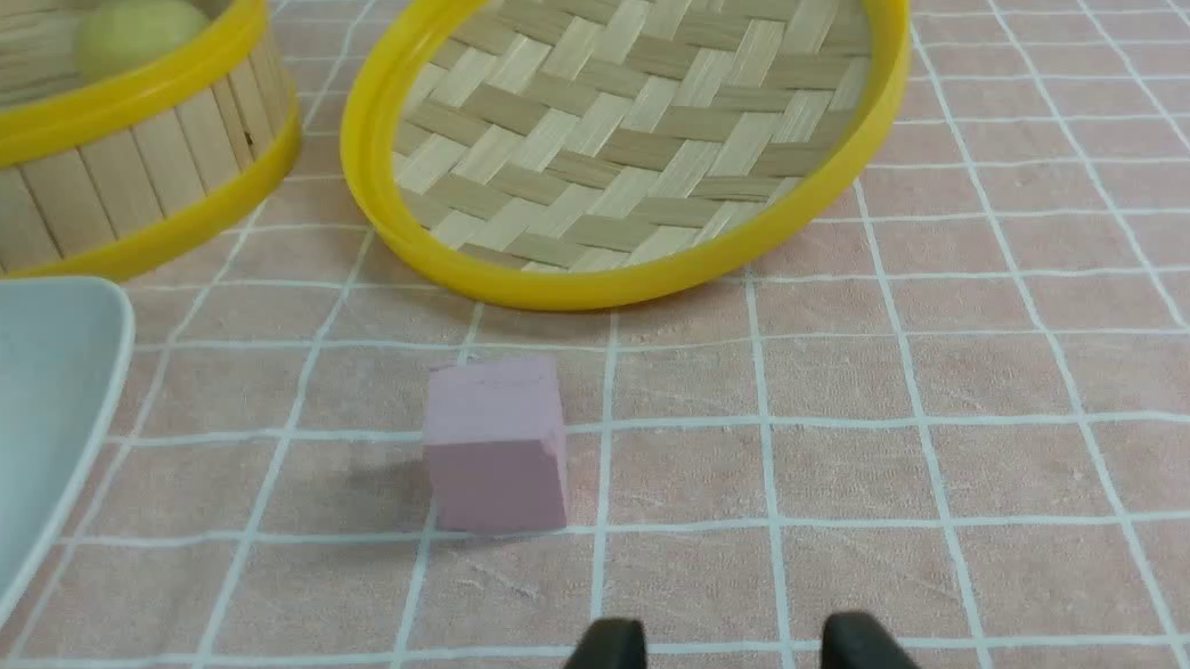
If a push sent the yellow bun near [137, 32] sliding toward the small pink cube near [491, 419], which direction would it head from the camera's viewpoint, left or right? right
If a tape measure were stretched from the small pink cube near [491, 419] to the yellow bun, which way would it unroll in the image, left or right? left
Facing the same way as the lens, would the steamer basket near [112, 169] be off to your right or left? left
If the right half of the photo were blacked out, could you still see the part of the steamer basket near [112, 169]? yes
